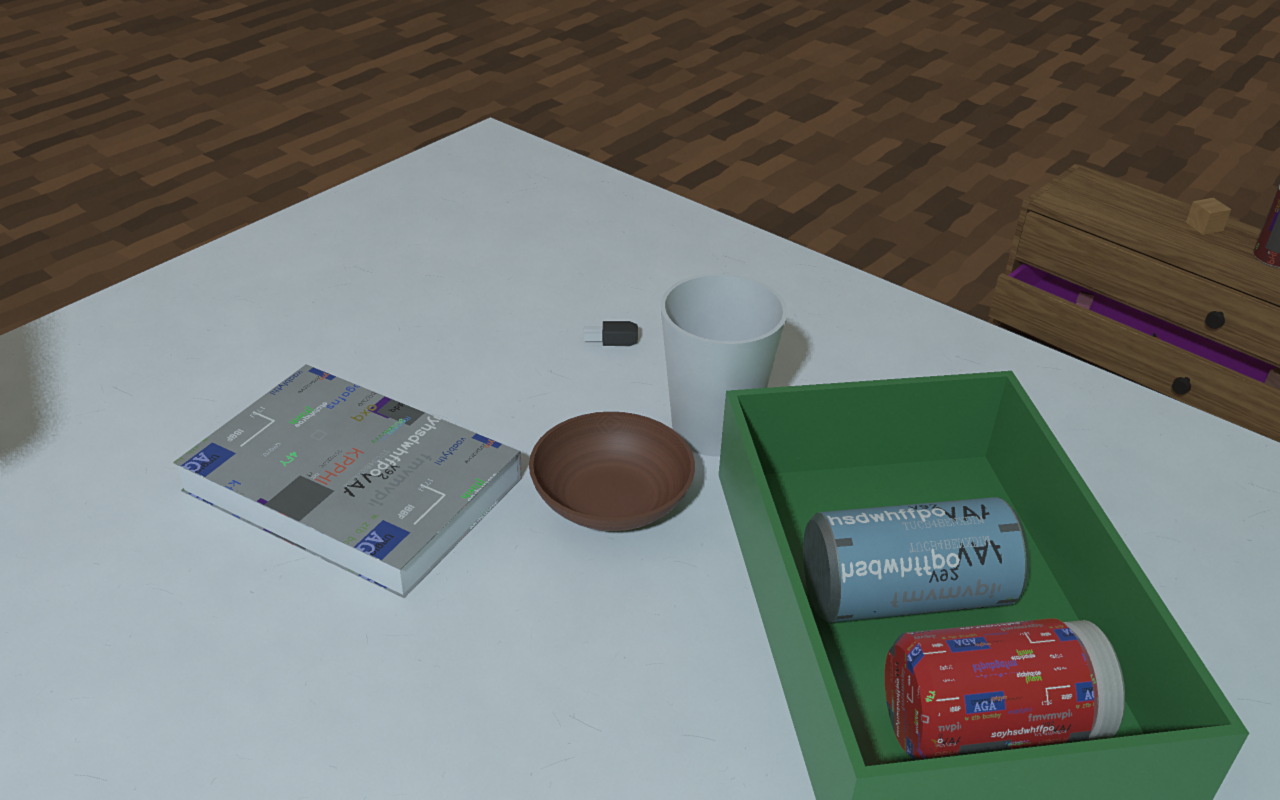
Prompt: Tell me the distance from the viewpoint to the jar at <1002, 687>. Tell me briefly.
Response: 619 millimetres.

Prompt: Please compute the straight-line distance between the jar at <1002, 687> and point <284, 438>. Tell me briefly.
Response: Roughly 490 millimetres in a straight line.

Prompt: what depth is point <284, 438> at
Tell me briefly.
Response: 821 millimetres or so.

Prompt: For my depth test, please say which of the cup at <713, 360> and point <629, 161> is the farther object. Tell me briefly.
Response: The more distant is point <629, 161>.

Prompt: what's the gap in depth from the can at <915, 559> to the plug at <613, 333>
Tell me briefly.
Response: 254 millimetres farther.

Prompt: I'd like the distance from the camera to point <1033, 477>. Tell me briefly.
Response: Its depth is about 789 millimetres.

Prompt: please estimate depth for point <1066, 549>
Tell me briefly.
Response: Somewhere near 751 millimetres.

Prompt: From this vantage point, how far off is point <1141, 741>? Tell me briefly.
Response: Roughly 584 millimetres.

